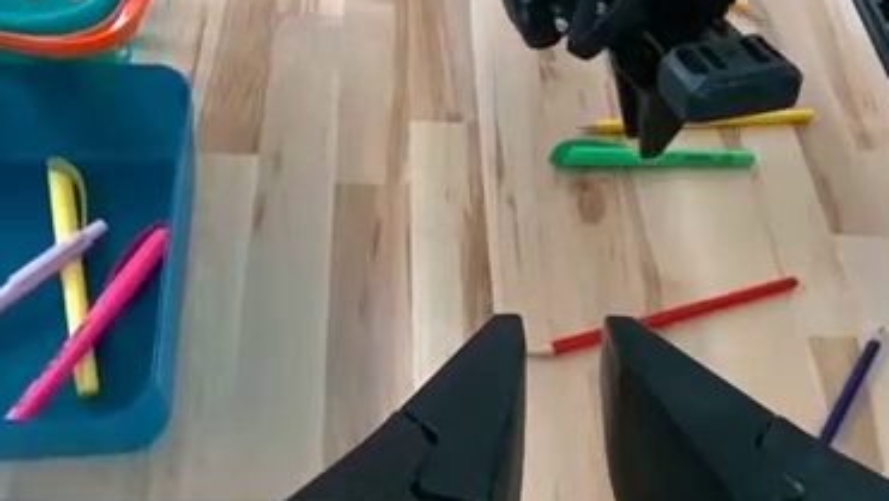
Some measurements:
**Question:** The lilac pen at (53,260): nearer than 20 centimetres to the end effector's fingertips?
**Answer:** No

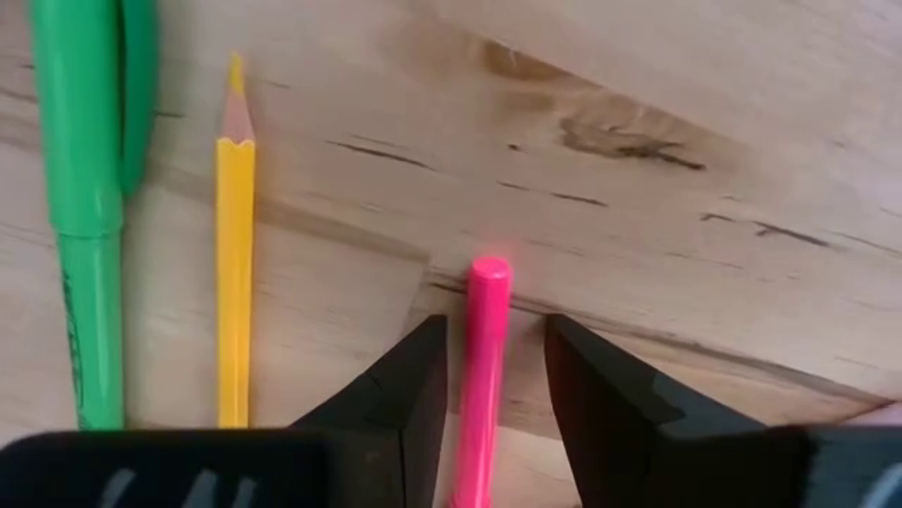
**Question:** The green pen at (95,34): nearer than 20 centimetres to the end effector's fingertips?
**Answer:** Yes

